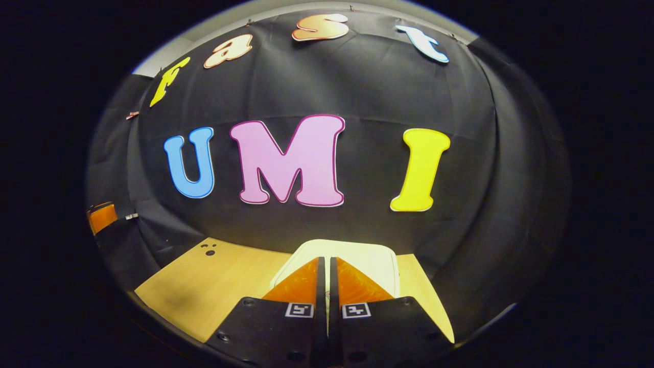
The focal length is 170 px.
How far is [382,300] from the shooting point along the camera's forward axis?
0.214ft

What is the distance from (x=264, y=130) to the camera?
419mm

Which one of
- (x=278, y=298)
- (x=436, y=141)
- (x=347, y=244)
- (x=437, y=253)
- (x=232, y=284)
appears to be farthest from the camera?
(x=437, y=253)

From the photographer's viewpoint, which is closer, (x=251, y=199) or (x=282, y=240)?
(x=251, y=199)

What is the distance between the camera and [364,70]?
13.30 inches

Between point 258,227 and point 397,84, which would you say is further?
point 258,227

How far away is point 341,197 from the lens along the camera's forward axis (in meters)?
0.489

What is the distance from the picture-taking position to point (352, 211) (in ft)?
1.675

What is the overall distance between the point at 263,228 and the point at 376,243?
0.438m

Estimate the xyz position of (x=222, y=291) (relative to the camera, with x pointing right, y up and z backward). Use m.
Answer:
(-0.391, -0.429, -0.397)

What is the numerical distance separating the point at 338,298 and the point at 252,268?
66.1 cm

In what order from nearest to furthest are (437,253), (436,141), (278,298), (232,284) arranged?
(278,298) → (436,141) → (232,284) → (437,253)

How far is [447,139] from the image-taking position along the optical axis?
37.8 cm

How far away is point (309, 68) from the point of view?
0.348m

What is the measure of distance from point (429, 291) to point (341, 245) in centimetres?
45.5

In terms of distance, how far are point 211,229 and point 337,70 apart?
0.916 meters

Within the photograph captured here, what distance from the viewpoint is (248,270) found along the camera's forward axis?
549 mm

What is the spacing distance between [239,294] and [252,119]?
66.8 cm

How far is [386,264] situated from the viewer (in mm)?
263

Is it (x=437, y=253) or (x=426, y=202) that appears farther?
(x=437, y=253)

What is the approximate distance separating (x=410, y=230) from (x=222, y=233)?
0.839 m

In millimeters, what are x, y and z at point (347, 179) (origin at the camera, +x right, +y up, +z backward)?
(57, 32, -465)

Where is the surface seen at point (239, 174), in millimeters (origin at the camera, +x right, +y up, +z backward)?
(-287, 55, -478)
